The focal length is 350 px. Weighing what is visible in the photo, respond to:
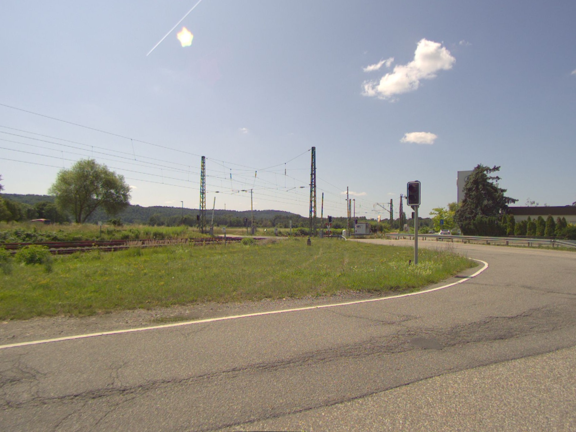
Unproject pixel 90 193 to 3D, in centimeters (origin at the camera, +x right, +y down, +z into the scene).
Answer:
(-3790, -416, 6609)

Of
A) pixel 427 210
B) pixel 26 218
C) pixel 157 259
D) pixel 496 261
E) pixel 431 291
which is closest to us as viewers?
pixel 431 291

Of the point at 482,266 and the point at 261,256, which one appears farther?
the point at 261,256

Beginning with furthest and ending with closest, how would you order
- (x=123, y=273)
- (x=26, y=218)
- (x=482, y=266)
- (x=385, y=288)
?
1. (x=26, y=218)
2. (x=482, y=266)
3. (x=123, y=273)
4. (x=385, y=288)

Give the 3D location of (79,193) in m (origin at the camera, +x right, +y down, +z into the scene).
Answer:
(-34.42, -3.50, 56.73)

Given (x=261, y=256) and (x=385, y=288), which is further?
(x=261, y=256)

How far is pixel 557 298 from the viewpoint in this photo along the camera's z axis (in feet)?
24.7

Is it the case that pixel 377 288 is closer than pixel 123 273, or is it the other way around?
pixel 377 288

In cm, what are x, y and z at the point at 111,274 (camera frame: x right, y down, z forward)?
(-520, 166, 1018)

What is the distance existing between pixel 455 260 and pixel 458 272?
8.78 feet

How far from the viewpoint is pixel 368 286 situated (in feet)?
28.2

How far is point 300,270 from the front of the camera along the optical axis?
10715mm

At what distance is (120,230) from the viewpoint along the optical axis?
3792cm

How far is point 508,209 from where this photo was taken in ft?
165

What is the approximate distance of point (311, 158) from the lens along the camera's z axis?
4459 cm

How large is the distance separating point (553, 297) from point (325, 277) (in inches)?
191

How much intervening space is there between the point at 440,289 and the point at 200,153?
47153mm

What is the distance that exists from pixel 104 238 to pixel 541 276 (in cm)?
3141

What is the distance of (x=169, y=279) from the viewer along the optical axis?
900cm

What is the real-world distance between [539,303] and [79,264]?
15.7m

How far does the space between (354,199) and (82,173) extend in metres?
44.7

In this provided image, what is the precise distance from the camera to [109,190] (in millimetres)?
62207

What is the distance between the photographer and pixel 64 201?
193ft
